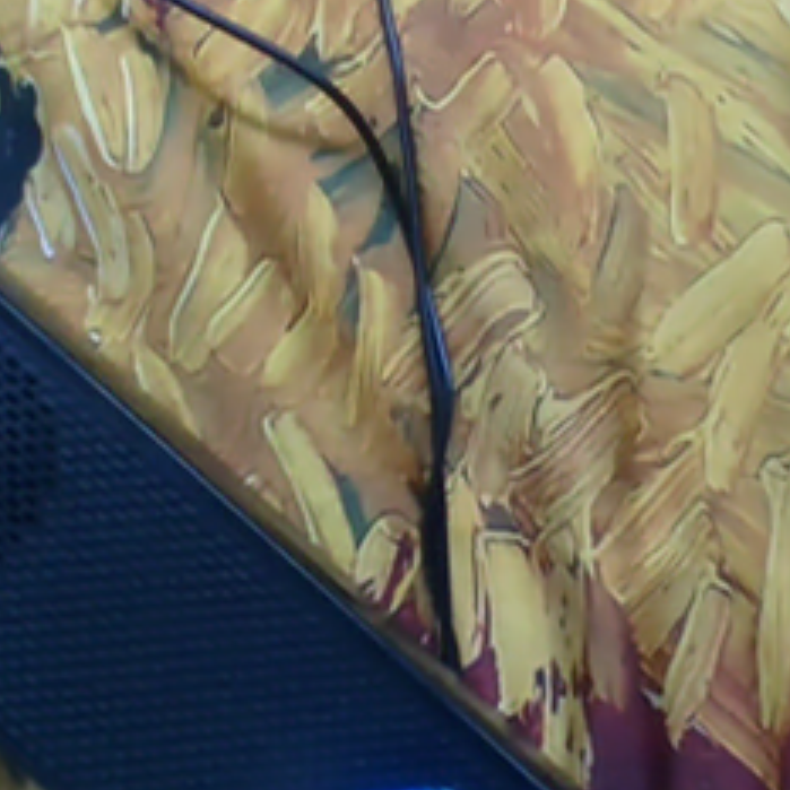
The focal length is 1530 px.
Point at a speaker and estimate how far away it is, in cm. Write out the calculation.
Position in the image: (49, 554)
Endpoints: (4, 746), (232, 482)
Size in pixels = √((232 − 4)² + (746 − 482)²) = 349 px
True size ≈ 6.0 cm
Depth = focal length × true size / size in pixels = 1530 × 6.0 / 349 = 26.3 cm
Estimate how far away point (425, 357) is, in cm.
32.0
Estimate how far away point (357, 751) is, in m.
0.27
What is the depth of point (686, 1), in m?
0.33
